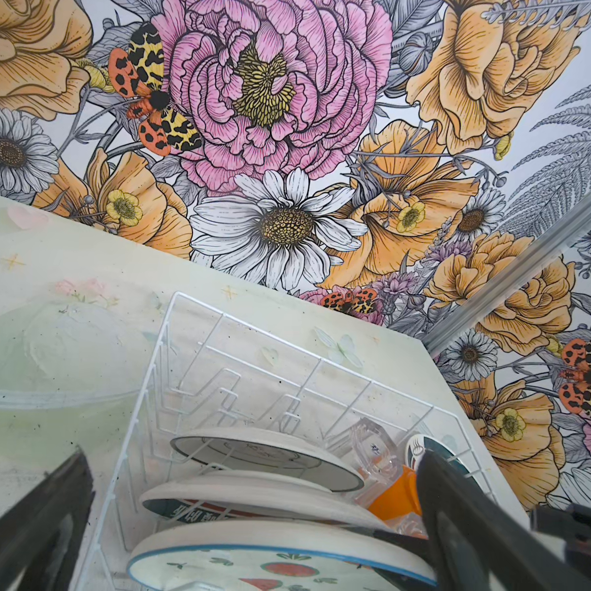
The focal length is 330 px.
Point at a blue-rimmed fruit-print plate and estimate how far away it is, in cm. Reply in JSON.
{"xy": [255, 542], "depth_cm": 15.9}
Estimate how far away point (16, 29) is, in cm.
40.4
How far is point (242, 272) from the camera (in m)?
0.69
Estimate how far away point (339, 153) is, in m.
0.56
